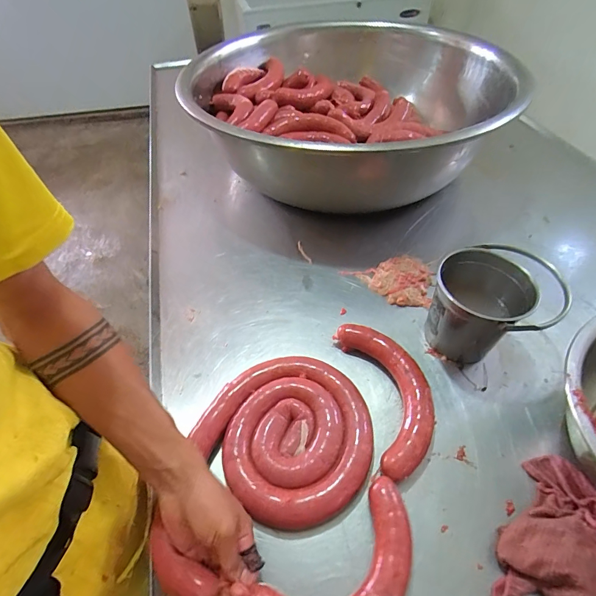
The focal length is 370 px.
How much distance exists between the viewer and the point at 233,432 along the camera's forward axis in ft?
1.633

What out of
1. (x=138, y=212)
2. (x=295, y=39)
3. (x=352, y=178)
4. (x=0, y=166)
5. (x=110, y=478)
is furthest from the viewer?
(x=138, y=212)

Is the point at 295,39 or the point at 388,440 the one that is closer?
the point at 388,440

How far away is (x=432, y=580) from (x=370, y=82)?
3.575 ft

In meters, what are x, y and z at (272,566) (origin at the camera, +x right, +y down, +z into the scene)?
(-0.030, 0.309, 0.429)

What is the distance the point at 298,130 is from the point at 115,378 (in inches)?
26.36

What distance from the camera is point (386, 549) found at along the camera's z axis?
0.404 m

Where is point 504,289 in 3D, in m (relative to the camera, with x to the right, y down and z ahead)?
(0.319, -0.013, 0.576)

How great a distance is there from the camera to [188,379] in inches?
23.17

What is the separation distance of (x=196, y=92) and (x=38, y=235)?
0.727m

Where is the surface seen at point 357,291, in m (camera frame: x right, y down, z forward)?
(0.111, -0.012, 0.695)

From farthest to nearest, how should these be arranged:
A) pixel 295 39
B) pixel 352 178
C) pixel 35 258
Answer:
pixel 295 39
pixel 352 178
pixel 35 258

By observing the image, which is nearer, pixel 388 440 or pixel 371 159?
pixel 388 440

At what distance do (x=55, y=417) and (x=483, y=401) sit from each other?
54.0 cm

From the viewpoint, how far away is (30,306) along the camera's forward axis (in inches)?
13.66

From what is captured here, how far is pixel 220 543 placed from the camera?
0.363m

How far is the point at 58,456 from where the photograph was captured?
0.304 m

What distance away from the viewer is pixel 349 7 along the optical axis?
1.706 meters

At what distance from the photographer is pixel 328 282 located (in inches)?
27.95

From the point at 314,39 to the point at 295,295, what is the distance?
2.570ft

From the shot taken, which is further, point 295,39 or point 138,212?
point 138,212

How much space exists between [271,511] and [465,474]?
255 millimetres

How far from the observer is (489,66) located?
0.863 m
